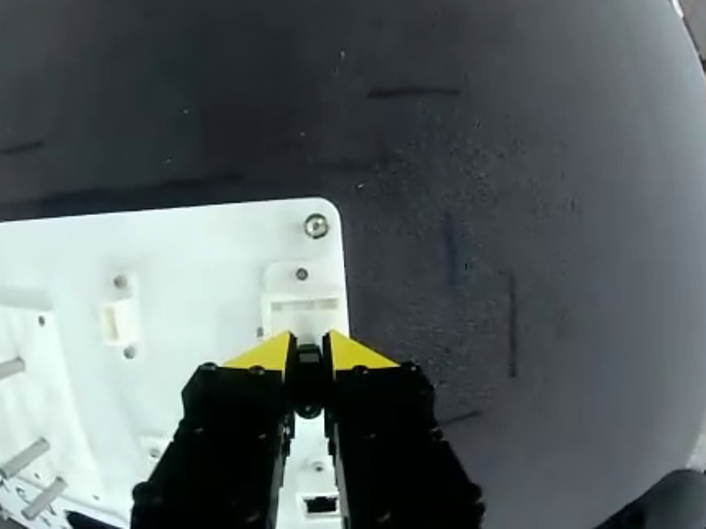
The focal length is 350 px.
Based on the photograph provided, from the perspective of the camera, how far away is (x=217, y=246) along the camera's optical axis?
0.131m

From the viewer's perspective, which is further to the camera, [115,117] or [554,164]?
[554,164]

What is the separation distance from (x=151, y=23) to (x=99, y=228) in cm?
10.9

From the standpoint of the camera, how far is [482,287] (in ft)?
0.516

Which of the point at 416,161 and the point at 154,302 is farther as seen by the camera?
the point at 416,161

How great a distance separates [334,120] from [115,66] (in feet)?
0.390

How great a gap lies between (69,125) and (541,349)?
0.902ft

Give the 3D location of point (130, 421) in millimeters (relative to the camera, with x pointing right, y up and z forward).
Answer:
(-103, -81, 129)

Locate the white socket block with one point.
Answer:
[298, 295]

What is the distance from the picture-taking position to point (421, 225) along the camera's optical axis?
151 mm

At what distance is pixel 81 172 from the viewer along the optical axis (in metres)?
0.125

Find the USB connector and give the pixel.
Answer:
[307,393]

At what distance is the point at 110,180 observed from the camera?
12.8 cm

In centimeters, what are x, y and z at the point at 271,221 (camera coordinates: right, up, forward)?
(-3.2, 1.6, 13.3)

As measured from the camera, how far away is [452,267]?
0.506 ft

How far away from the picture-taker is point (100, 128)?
0.125 m

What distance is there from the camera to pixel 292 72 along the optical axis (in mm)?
137

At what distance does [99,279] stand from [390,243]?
0.430ft

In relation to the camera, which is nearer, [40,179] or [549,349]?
[40,179]
